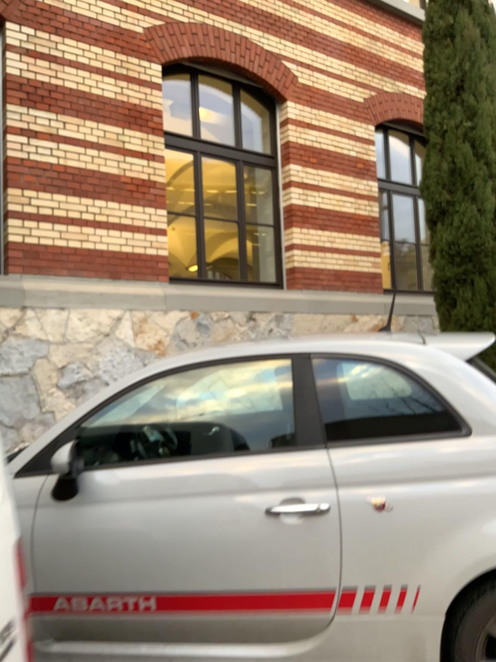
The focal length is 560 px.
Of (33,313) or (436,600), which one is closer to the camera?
(436,600)

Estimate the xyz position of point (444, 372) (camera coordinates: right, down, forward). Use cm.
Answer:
(78, 19, 219)

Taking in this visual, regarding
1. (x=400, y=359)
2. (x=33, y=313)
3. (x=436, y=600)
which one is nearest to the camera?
(x=436, y=600)

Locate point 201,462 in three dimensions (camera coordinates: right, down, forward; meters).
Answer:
(-0.18, 0.55, 2.18)

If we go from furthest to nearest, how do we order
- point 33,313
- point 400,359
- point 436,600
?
1. point 33,313
2. point 400,359
3. point 436,600

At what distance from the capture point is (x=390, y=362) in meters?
2.25

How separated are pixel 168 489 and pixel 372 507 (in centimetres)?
78

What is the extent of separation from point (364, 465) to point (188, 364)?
2.76 ft

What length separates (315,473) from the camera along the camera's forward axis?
210 centimetres

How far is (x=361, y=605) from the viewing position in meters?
1.99

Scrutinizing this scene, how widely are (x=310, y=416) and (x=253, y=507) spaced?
470 mm

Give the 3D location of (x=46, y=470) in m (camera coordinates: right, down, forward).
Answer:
(-0.85, 0.62, 2.35)

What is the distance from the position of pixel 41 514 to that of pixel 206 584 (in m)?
0.73

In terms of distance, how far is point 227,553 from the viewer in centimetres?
208

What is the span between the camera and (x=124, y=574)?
7.05 feet

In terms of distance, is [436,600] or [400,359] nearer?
[436,600]

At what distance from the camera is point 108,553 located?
217 cm

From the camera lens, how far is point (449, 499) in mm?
1986

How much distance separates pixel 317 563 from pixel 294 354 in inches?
31.5

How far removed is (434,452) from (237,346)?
0.90 meters

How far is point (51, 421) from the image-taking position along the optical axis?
16.0ft

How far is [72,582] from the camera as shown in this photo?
2188 millimetres

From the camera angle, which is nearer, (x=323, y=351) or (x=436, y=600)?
(x=436, y=600)
